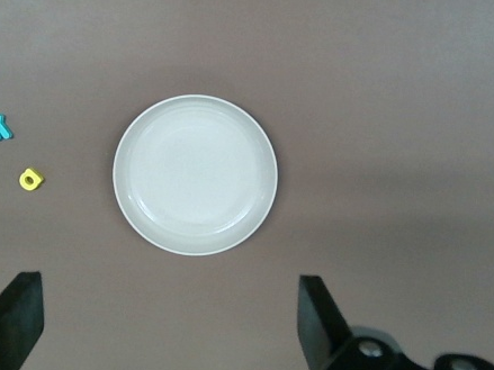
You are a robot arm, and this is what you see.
**Question:** Width across the beige plate at (195,173), please.
**Answer:** Approx. 19.8 centimeters

**Question:** What's the distance from my viewpoint to the beige plate at (195,173)?
**Answer:** Approx. 54.4 centimeters

